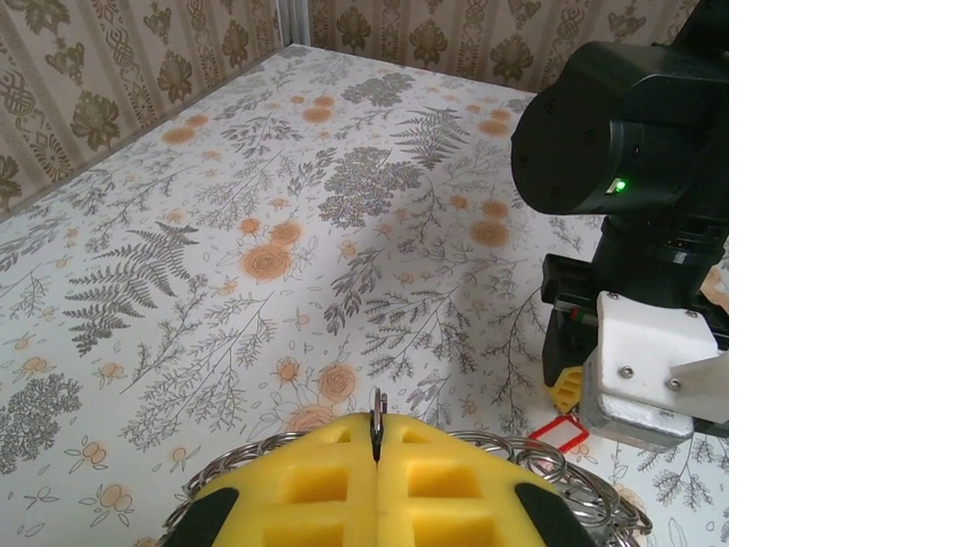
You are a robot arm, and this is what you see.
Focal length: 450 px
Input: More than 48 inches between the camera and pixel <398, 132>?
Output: No
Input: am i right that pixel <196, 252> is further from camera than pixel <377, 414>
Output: Yes
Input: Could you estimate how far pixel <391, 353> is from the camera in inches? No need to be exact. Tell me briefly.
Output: I'd estimate 14 inches.
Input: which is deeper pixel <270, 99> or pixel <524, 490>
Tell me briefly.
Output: It would be pixel <270, 99>.
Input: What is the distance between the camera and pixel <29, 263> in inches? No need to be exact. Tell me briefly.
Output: 16 inches or so.
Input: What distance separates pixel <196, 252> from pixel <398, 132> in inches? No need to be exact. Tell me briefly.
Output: ~12 inches
